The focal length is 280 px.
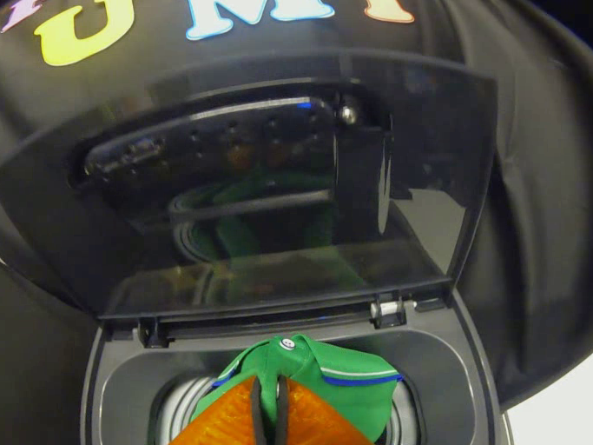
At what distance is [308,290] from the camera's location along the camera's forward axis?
0.736 ft

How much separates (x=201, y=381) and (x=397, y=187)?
29.9 cm

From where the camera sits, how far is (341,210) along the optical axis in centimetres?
18.5

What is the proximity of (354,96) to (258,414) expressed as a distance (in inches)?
7.15

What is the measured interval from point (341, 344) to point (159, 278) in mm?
172

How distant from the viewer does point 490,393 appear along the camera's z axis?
0.481 feet

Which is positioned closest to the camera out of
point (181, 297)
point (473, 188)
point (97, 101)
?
point (97, 101)

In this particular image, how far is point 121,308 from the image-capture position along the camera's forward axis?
0.222 meters

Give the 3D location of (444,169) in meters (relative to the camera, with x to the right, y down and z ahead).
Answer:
(0.100, -0.045, 0.172)

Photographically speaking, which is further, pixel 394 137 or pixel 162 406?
pixel 162 406

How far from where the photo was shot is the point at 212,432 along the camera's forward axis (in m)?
0.068

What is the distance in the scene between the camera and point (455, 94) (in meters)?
0.141

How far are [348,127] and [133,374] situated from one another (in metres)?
0.316

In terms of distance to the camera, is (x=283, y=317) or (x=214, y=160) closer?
(x=214, y=160)

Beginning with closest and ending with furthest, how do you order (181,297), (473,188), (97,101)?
(97,101) < (473,188) < (181,297)

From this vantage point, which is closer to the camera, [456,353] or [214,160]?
[214,160]

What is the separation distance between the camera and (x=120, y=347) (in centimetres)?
22.7

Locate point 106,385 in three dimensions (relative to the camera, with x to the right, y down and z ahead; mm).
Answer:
(-189, 175, 188)

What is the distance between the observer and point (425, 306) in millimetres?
234

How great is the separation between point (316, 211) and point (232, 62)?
0.118 m

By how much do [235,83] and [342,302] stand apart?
203mm

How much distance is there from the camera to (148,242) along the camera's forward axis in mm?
184

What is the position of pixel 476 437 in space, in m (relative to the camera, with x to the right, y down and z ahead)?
(0.153, 0.182, 0.125)
